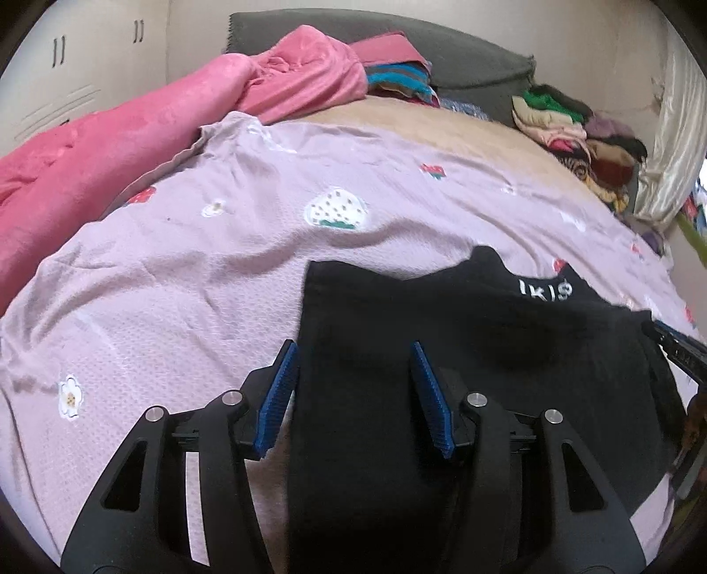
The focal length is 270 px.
How far off is pixel [389, 176] from whoever took this picture (cm)? Roughly is fine. Digits only.
=> 33
Where along the depth axis is pixel [357, 508], counting from the camera (cm)? Roughly is fine. Digits only.
=> 9
What's the depth of pixel [138, 250] in this frame (cm)? Roughly is fine. Digits only.
=> 20
How far apart are pixel [498, 132] and pixel [228, 230] in real space, point to point (cm)? Roughly is fine. Digits only.
=> 133
